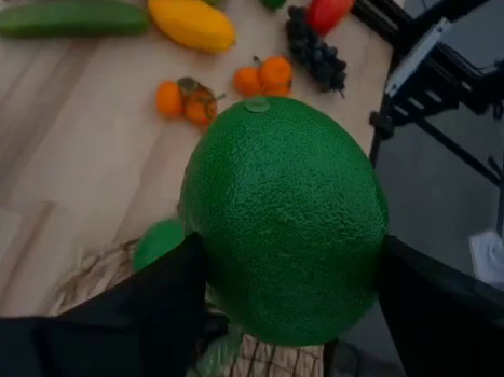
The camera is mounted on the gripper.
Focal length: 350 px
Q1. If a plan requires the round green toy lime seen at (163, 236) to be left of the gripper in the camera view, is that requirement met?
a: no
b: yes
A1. b

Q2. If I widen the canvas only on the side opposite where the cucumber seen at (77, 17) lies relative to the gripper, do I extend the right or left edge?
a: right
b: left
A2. a

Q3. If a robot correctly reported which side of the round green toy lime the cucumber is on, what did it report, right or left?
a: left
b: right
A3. a

